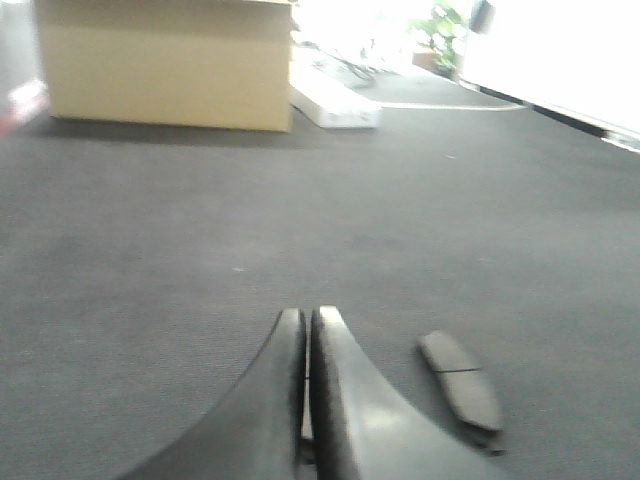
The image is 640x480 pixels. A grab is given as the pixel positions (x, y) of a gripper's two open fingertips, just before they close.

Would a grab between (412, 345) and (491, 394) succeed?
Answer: No

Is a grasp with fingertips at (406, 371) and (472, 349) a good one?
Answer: Yes

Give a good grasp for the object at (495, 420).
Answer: [[422, 383], [492, 382]]

